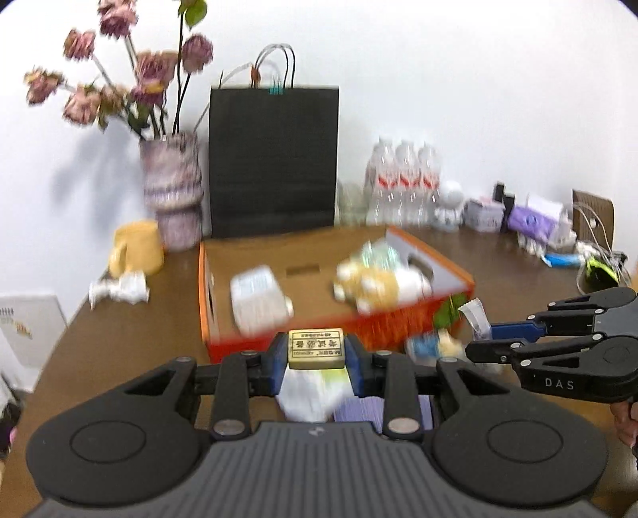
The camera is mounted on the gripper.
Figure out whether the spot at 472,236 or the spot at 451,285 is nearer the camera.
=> The spot at 451,285.
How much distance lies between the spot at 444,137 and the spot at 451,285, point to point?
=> 52 centimetres.
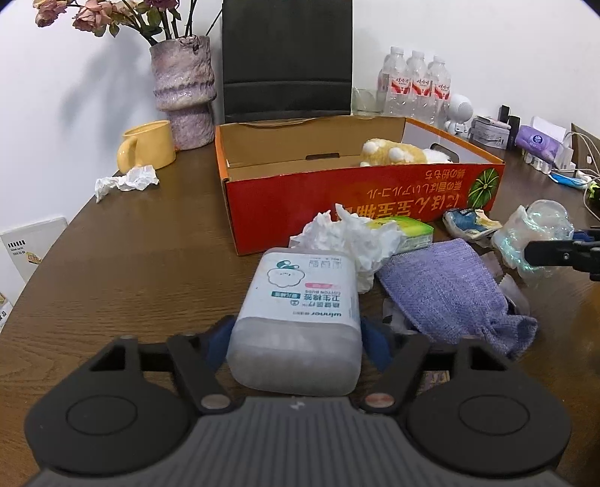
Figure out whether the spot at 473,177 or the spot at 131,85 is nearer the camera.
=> The spot at 473,177.
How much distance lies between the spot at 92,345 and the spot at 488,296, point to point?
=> 29 centimetres.
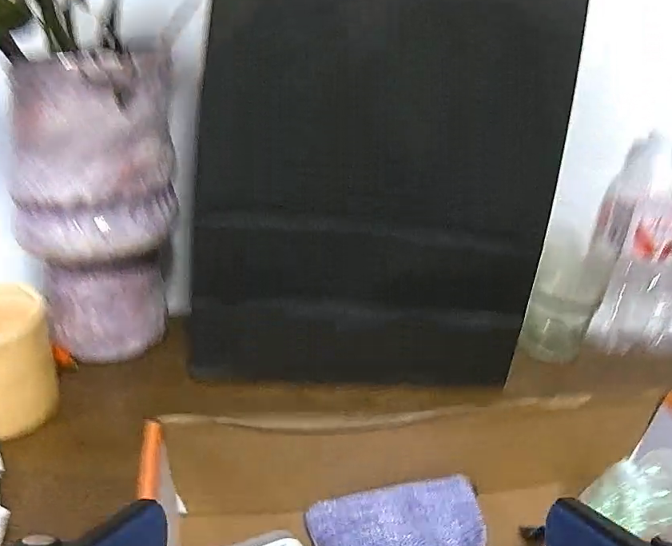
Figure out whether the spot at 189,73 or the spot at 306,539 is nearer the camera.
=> The spot at 306,539.
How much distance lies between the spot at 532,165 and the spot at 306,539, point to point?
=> 29 centimetres.
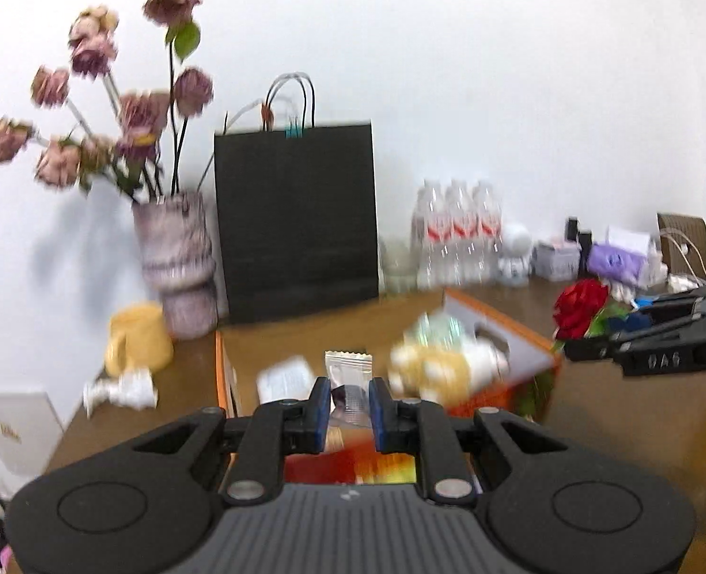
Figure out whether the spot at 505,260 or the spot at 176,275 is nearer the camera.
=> The spot at 176,275.
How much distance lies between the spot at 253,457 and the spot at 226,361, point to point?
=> 34 centimetres.
